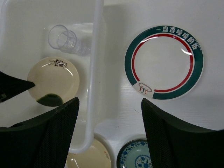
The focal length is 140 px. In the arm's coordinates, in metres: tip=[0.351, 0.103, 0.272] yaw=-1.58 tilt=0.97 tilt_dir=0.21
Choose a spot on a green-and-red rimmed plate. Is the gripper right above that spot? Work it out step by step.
Green-and-red rimmed plate: at (164, 63)
Going straight down, the gripper lands at: (140, 95)
Error right in the picture ≈ 0.066 m
Error up in the picture ≈ 0.088 m
Picture right, in the arm's axes = (cos(yaw), sin(yaw)) = (cos(-1.58), sin(-1.58)) = (-0.009, -1.000)
Picture up, in the arm's axes = (-sin(yaw), cos(yaw)) = (1.000, -0.009)
Move = error right × picture right + error up × picture up = 0.066 × (-0.009, -1.000) + 0.088 × (1.000, -0.009) = (0.087, -0.067) m
Target = tip + move = (0.351, 0.103) + (0.087, -0.067) = (0.438, 0.036) m
Length of the move = √(0.087² + (-0.067)²) = 0.110 m
Lined up (within 0.02 m)? 0.110 ≥ 0.02, so no
